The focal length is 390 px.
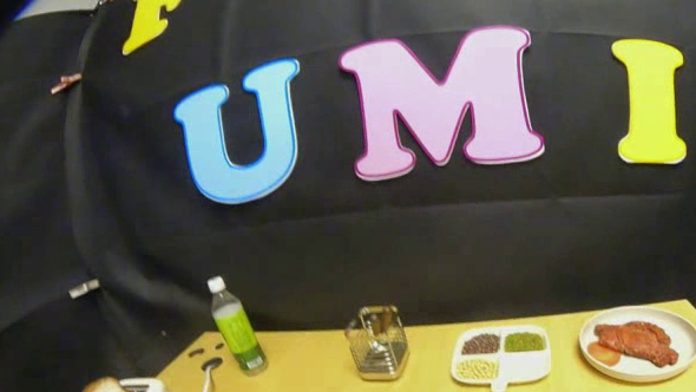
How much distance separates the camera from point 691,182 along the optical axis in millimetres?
576

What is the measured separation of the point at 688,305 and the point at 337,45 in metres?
0.936

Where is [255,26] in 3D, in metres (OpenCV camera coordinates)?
(-0.256, -0.462, 0.821)

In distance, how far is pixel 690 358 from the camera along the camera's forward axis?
1.117ft

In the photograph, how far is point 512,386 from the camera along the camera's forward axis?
466mm

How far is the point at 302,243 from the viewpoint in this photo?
850 millimetres

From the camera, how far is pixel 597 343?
0.474m

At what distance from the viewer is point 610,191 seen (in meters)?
0.635

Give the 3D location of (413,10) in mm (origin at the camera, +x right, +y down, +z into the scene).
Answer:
(89, -442, 708)

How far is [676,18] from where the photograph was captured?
53.9 cm

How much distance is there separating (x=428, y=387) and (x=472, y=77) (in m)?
0.638

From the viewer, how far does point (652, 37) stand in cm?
56.5

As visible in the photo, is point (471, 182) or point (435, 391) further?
point (471, 182)

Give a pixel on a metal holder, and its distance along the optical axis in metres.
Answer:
[379,341], 0.572 metres

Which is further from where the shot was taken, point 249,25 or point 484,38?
point 249,25

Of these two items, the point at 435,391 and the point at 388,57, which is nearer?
the point at 435,391

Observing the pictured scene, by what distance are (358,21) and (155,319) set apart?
1050 millimetres

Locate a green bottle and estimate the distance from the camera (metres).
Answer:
(236,326), 0.688 metres

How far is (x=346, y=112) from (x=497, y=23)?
0.357m
